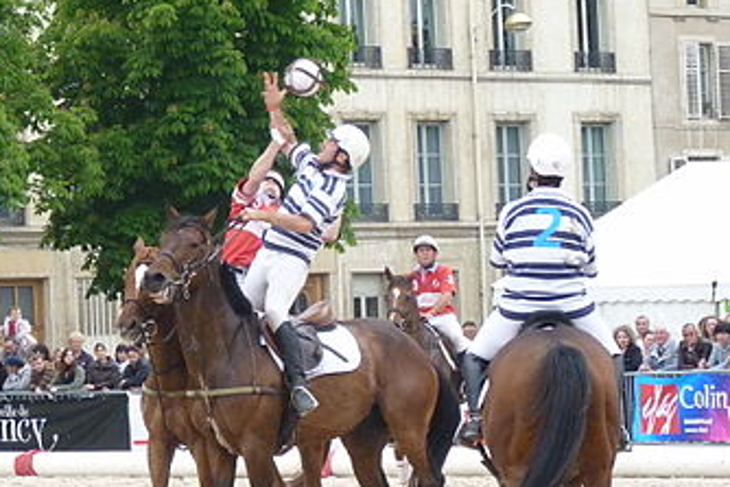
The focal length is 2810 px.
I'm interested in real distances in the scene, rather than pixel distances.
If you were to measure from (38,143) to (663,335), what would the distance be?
1715 centimetres

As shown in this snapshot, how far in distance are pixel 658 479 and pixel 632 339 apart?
10.9 meters

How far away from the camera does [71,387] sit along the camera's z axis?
37.2 m

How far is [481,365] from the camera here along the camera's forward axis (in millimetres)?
14601

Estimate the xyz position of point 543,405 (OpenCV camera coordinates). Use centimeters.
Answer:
(86, 78, 1364)

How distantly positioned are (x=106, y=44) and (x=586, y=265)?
4128cm

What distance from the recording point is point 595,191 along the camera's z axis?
75.9 metres

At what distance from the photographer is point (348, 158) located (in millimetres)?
17033

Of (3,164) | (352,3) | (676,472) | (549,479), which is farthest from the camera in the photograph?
(352,3)

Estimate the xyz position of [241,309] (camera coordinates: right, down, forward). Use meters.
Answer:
(-0.75, 0.40, 17.07)

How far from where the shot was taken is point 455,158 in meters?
73.4

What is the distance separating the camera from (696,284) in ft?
142

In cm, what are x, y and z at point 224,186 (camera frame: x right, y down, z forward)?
(-276, -111, 5504)

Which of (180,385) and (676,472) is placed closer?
(180,385)

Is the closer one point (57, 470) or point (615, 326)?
point (57, 470)

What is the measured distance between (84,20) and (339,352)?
1528 inches

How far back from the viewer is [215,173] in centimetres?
5488

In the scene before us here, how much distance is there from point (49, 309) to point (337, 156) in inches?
1919

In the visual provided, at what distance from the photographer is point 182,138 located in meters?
55.1

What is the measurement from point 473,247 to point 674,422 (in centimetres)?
3927

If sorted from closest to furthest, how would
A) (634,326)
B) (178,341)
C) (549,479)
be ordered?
1. (549,479)
2. (178,341)
3. (634,326)

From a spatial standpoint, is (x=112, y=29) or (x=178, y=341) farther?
(x=112, y=29)

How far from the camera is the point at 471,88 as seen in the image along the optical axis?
73350mm
